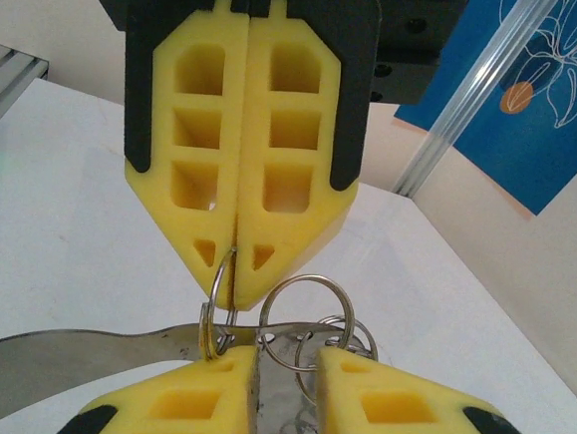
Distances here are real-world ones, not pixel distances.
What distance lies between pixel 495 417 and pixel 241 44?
8.1cm

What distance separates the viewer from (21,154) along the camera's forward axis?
1.287 ft

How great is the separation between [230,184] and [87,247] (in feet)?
0.983

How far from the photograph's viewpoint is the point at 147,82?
0.081 m

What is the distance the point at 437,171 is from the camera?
84.0cm

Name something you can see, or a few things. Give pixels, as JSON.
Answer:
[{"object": "keyring", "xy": [267, 329]}, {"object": "small split ring", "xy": [218, 278]}]

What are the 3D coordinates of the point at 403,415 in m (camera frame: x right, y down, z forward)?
(0.021, 0.037, 0.072)

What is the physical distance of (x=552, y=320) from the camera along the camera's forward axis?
571 millimetres

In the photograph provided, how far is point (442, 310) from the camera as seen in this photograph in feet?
1.698

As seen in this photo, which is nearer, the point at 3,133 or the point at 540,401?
the point at 3,133

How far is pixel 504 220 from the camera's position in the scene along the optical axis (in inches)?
26.69

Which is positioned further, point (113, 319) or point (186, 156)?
point (113, 319)

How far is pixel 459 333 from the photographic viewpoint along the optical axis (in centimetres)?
49.0

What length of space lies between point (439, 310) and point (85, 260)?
42.5cm

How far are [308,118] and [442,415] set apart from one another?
5.9 cm

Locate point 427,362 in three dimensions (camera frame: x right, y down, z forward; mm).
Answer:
(147, 154, 414)

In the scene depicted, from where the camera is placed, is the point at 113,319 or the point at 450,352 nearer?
the point at 113,319

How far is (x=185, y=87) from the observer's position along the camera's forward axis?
0.276 feet
